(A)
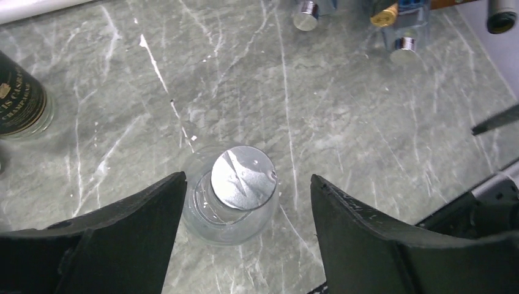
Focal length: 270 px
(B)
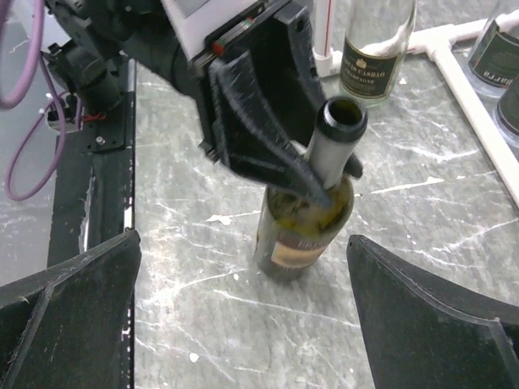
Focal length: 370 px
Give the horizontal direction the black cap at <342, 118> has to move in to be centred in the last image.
Left
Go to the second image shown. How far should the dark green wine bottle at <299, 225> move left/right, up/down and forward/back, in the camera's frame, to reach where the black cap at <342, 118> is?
Right 16 millimetres, up 69 millimetres, back 78 millimetres
